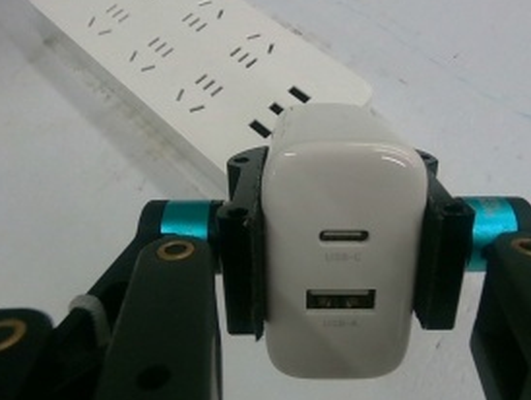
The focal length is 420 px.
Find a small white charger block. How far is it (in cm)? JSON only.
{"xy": [343, 175], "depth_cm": 8.4}
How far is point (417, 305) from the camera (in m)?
0.095
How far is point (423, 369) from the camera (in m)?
0.184
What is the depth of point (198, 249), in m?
0.077
